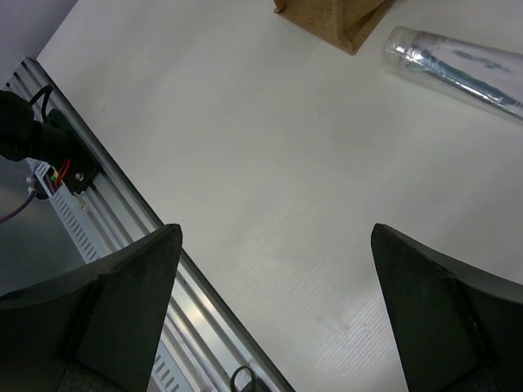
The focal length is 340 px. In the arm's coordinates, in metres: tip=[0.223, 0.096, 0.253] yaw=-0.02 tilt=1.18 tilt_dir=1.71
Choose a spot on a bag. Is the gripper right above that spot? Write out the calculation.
Bag: pixel (340, 9)
Where the gripper would land: (362, 262)
Offset right in the picture ~ 0.007 m (as if seen from straight overhead; perspective puts the point's pixel left of the landing spot)
Offset up in the picture ~ 0.275 m
Picture right, in the arm's axes = (cos(yaw), sin(yaw)) = (cos(-0.02), sin(-0.02)) = (1.000, -0.020)
Picture up, in the arm's axes = (-sin(yaw), cos(yaw)) = (0.020, 1.000)
Move = offset right * picture right + offset up * picture up = 0.007 * (1.000, -0.020) + 0.275 * (0.020, 1.000) = (0.013, 0.275) m
Goal = tip + move = (0.223, 0.096) + (0.013, 0.275) = (0.236, 0.371) m
Distance to move = sqrt(0.013**2 + 0.275**2) = 0.275 m
Lined up (within 0.02 m)? 0.275 >= 0.02, so no
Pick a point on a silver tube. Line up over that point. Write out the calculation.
Silver tube: pixel (494, 79)
Where the gripper would land: (362, 262)
Offset right in the picture ~ 0.149 m
Offset up in the picture ~ 0.172 m
Picture right, in the arm's axes = (cos(yaw), sin(yaw)) = (cos(-0.02), sin(-0.02)) = (1.000, -0.020)
Picture up, in the arm's axes = (-sin(yaw), cos(yaw)) = (0.020, 1.000)
Move = offset right * picture right + offset up * picture up = 0.149 * (1.000, -0.020) + 0.172 * (0.020, 1.000) = (0.152, 0.169) m
Goal = tip + move = (0.223, 0.096) + (0.152, 0.169) = (0.375, 0.265) m
Distance to move = sqrt(0.152**2 + 0.169**2) = 0.227 m
Already lined up (within 0.02 m)? 0.227 >= 0.02, so no
